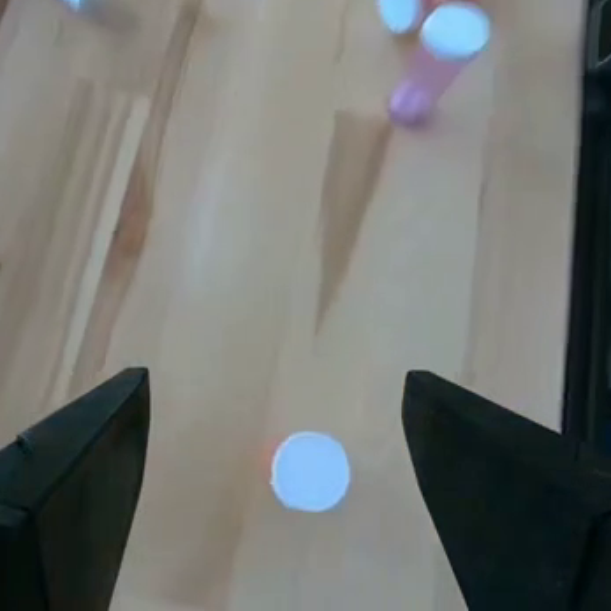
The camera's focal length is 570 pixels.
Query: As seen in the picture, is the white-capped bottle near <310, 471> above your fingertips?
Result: No.
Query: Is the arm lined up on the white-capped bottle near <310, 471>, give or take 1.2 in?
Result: no
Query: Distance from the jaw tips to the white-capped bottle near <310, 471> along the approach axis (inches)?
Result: 2.5 in in the pointing direction.
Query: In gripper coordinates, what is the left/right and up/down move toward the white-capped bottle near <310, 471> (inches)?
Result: It's 0.6 in to the right and 2.5 in down.
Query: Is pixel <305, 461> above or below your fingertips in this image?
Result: Pixel <305, 461> appears below the fingertips in the image.
